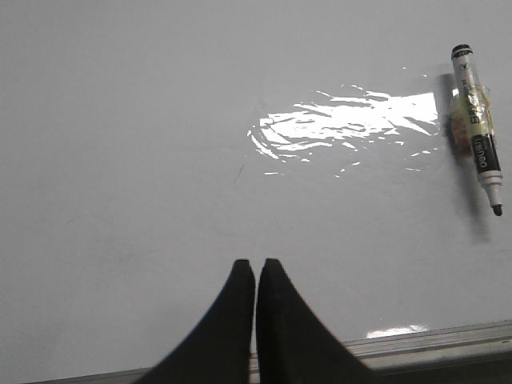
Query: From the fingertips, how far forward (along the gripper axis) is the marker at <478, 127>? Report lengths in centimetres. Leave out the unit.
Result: 16.9
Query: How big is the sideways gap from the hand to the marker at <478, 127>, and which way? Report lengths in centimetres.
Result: right by 15.5
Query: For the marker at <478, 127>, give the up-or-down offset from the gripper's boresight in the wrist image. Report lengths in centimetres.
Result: up by 0.7
